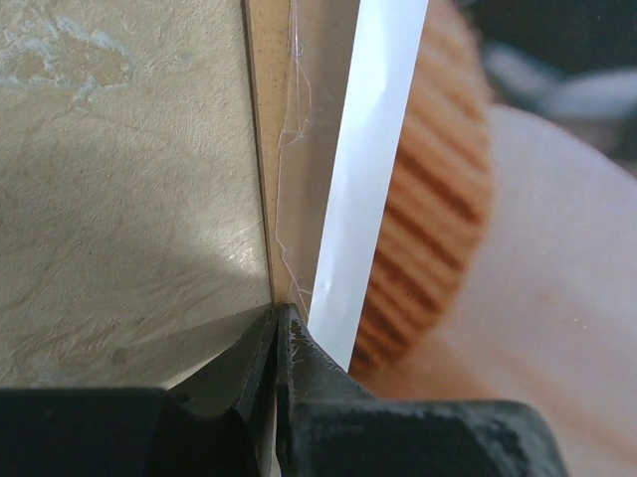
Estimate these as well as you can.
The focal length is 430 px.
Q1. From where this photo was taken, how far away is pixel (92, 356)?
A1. 11.3 centimeters from the camera.

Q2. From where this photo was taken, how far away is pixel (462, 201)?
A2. 14.4 centimeters from the camera.

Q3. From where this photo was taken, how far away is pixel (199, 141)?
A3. 11.4 centimeters from the camera.

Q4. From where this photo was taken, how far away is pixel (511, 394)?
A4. 17.8 centimeters from the camera.

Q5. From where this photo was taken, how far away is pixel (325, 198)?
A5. 13.2 centimeters from the camera.

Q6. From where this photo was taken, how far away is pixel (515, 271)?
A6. 15.7 centimeters from the camera.

